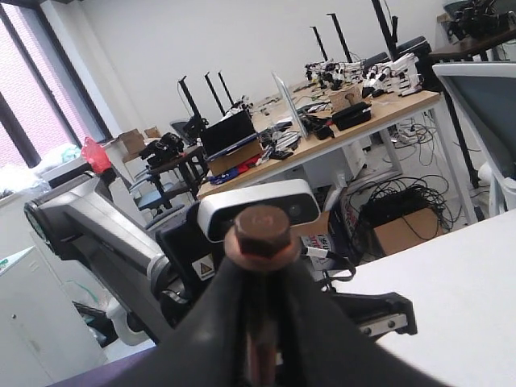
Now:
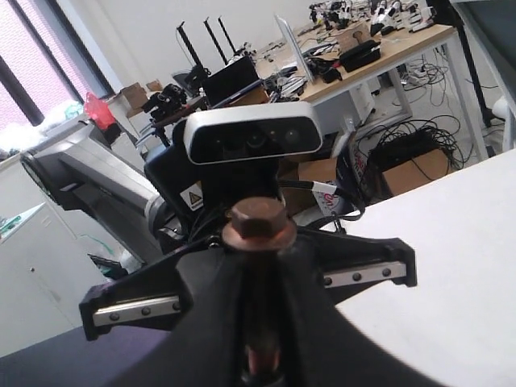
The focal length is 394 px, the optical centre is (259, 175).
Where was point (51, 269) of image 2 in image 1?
[33, 316]
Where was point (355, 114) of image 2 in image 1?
[347, 170]
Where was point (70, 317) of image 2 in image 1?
[49, 369]
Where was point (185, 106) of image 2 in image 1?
[181, 154]
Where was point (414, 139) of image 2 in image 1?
[404, 197]
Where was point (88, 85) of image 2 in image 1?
[87, 129]
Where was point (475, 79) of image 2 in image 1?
[462, 142]
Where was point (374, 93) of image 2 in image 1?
[365, 150]
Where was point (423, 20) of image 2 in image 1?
[412, 86]
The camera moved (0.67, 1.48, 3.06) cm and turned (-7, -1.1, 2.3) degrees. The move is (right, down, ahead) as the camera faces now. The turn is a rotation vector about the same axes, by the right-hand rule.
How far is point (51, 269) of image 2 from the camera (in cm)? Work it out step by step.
Match in image 1: (33, 316)
Lens distortion: small
Corrected for the turn = (33, 316) rotated by (7, 1.1, -2.3) degrees = (55, 271)
Shift in x = 55 - 51 = 4 px, too small to triangulate
Estimated depth ~ 207.1 cm
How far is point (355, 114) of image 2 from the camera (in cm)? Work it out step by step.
Match in image 1: (347, 170)
Lens distortion: small
Corrected for the turn = (347, 170) rotated by (7, 1.1, -2.3) degrees = (355, 118)
Shift in y = 118 - 114 = 4 px, too small to triangulate
Estimated depth ~ 310.6 cm
